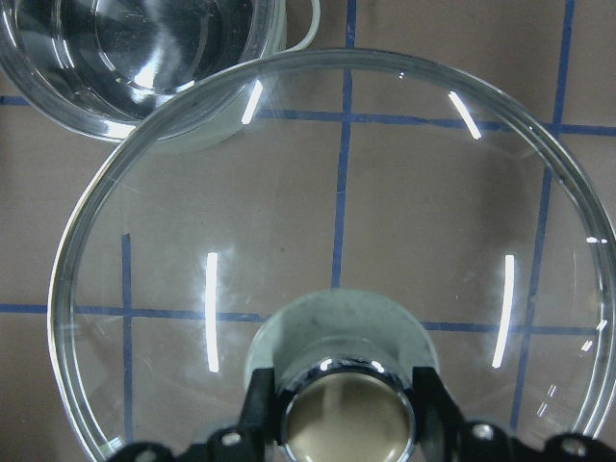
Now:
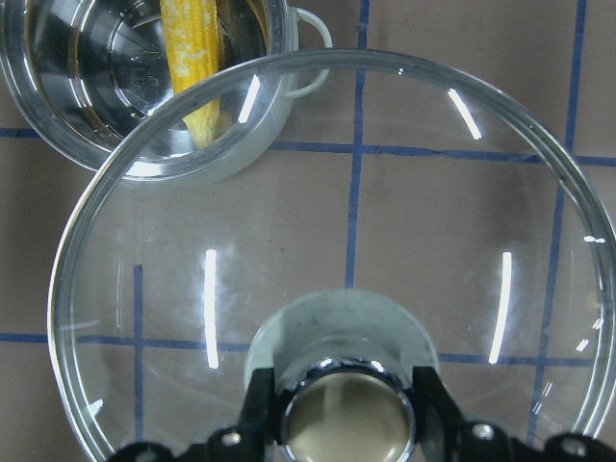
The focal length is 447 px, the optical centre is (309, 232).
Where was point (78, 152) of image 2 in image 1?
[61, 114]
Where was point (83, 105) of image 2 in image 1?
[65, 66]
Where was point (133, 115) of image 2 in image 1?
[118, 80]
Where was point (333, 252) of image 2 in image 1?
[321, 222]
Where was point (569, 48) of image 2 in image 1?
[560, 16]
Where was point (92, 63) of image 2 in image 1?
[76, 24]
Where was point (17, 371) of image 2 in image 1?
out of view
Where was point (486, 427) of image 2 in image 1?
on the gripper
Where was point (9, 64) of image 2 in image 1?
out of view
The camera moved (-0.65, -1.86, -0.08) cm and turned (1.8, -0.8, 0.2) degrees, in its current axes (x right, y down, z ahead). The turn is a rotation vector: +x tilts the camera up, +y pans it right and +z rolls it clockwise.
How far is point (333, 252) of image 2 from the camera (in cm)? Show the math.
In image 1: (321, 222)
Lens distortion: small
With the camera's turn undone = (321, 222) rotated by (-1.8, 0.8, -0.2) degrees = (327, 236)
Parallax in y = 236 - 252 = -16 px
Pixels from centre = 236 - 232 = 4 px
Depth = (focal length · move down - pixels from centre · move ahead) / parallax = (447 · (-1.86) - 4 · (-0.08)) / (-16) = (-831.42 - (-0.32)) / (-16) = -831.1 / (-16) = 51.9 cm
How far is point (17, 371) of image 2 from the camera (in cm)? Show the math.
In image 1: out of view, so can't triangulate
Depth by eye ≈ 52.5 cm
